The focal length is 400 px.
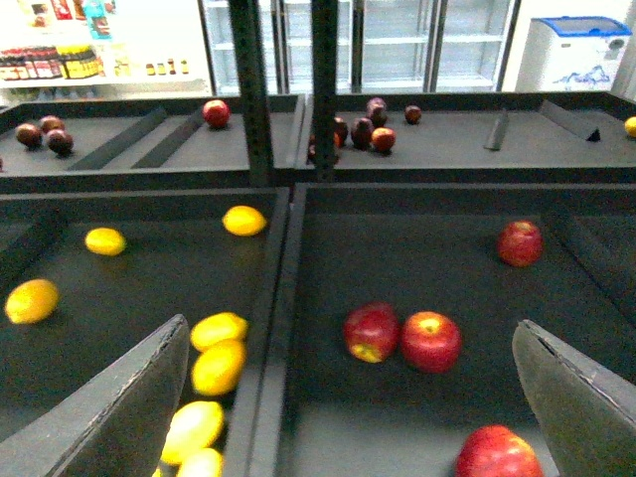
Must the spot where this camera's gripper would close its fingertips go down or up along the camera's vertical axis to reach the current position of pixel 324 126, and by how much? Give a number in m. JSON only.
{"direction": "up", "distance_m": 0.281}

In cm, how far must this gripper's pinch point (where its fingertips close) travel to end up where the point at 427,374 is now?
51.9

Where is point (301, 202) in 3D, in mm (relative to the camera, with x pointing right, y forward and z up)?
(-36, 845, 87)

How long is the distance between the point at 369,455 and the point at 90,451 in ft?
1.577

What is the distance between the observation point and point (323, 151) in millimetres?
908

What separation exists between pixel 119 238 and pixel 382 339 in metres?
0.601

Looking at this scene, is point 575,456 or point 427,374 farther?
point 427,374

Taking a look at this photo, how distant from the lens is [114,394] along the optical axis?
7.1 cm

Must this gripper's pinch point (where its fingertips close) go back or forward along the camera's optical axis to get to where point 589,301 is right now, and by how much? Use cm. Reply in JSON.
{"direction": "forward", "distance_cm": 58.8}

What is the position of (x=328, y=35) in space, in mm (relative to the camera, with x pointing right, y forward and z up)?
(20, 774, 409)

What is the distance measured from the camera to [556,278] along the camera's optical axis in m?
0.742

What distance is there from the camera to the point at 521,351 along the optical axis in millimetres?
98

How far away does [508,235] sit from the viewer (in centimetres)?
76.8

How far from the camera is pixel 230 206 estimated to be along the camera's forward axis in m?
0.916

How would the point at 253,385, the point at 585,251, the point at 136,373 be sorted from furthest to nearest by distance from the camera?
the point at 585,251 → the point at 253,385 → the point at 136,373

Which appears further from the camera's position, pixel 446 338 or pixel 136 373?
pixel 446 338

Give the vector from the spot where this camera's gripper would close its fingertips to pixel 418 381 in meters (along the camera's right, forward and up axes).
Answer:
(0.135, 0.460, -0.173)

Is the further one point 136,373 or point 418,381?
point 418,381

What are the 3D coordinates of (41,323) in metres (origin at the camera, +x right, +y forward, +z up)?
(-0.478, 0.676, -0.139)

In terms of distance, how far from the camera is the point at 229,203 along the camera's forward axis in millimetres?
912

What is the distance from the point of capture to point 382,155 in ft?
4.006

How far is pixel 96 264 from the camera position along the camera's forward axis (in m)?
0.817

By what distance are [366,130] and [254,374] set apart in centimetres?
97.5

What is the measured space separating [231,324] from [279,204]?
0.324 m

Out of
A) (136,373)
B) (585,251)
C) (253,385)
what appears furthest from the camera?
(585,251)

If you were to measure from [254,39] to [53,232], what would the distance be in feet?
2.059

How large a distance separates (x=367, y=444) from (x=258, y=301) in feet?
0.792
